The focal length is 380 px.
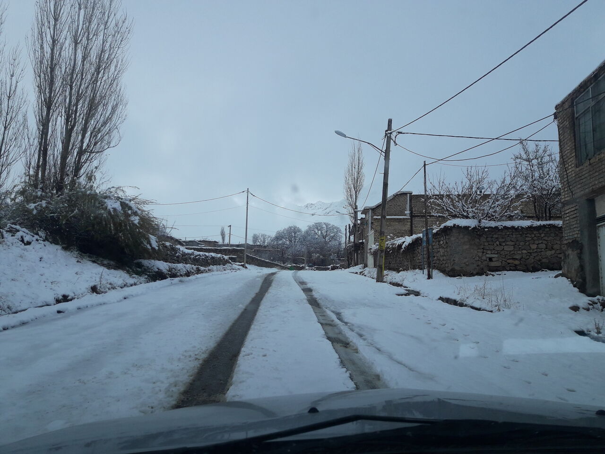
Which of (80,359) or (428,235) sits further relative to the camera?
(428,235)

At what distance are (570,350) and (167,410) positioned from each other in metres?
5.87

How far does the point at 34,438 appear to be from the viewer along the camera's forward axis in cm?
208

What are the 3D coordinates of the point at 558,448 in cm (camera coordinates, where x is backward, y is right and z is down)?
(-184, 122, 106)

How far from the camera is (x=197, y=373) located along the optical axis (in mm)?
4379

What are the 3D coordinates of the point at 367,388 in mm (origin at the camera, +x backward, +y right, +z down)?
(-3924, 658, 1651)

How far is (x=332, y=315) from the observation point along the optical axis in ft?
27.1

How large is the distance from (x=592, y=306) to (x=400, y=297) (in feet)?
15.1

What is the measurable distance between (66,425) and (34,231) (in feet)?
37.0

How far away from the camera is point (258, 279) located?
57.3 ft

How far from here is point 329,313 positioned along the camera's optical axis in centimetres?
849

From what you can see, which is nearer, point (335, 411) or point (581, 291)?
point (335, 411)

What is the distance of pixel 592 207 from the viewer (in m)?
9.35

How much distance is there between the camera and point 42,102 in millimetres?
14484

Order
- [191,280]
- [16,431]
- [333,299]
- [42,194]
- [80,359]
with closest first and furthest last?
1. [16,431]
2. [80,359]
3. [333,299]
4. [42,194]
5. [191,280]

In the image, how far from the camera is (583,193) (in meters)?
9.45

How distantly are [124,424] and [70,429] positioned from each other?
32 centimetres

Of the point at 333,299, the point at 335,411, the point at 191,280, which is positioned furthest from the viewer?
the point at 191,280

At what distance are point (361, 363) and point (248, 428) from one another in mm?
3145

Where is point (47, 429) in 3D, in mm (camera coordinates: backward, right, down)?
(-2988, -1980, 1569)

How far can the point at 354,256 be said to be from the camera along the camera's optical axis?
44156 millimetres

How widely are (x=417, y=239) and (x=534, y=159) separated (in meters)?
8.00

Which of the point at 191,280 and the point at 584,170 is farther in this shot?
the point at 191,280
